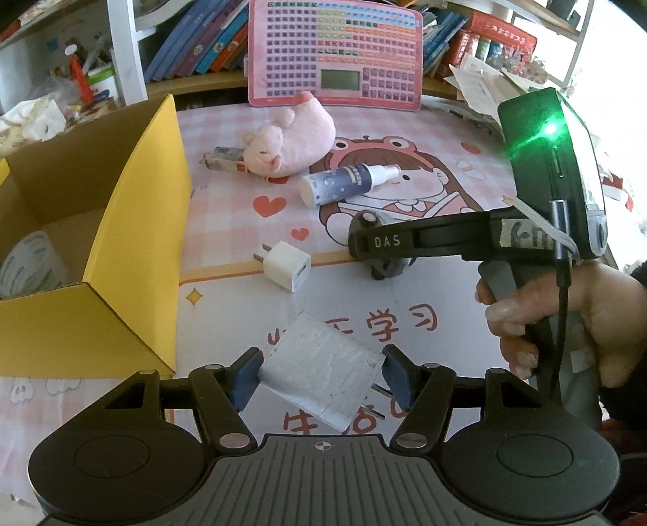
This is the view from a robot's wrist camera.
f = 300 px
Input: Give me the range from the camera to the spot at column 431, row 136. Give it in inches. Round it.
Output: 17 in
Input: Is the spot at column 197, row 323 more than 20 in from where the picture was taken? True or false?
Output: False
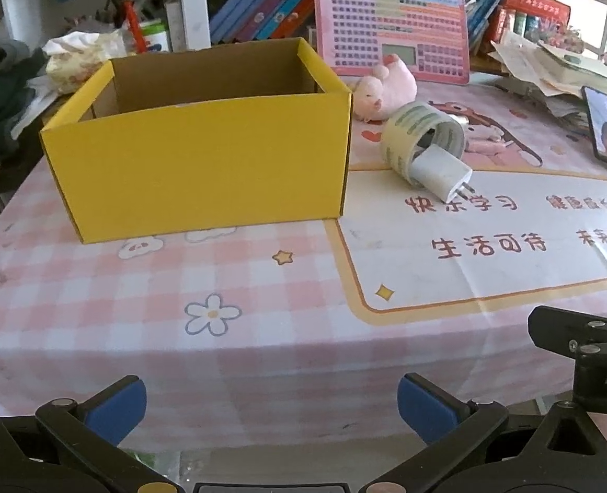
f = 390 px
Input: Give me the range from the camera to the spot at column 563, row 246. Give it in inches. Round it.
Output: 14 in
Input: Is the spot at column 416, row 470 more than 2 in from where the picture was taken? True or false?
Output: True
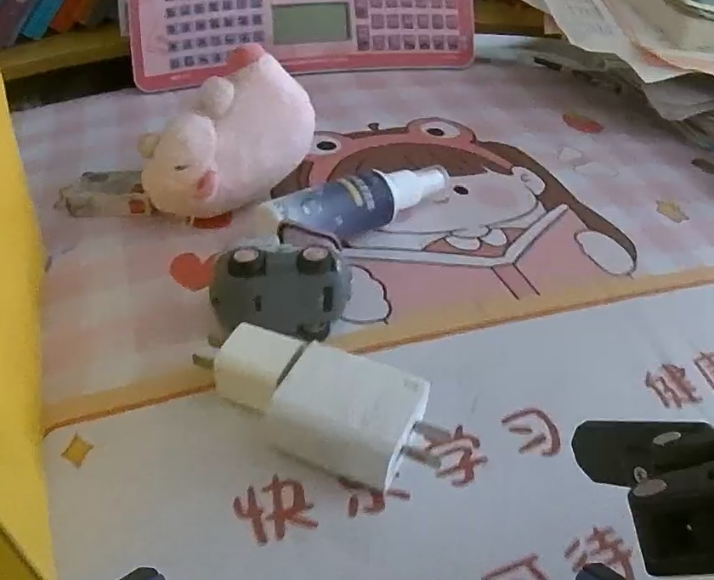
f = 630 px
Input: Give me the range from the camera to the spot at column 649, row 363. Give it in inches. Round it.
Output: 12 in
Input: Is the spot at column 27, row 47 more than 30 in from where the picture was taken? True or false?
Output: False
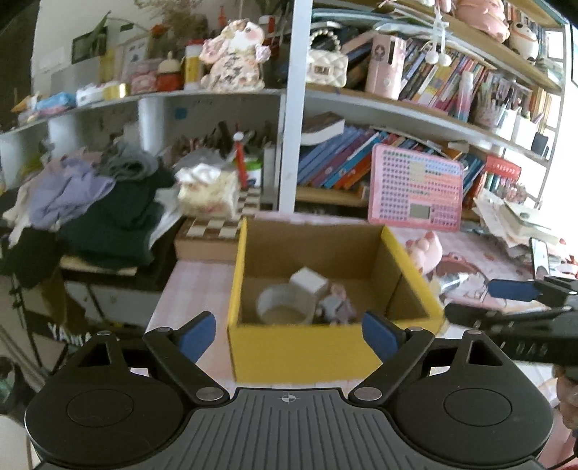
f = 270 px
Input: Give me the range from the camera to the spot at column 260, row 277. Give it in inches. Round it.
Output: 19 in
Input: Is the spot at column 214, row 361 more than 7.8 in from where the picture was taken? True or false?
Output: True
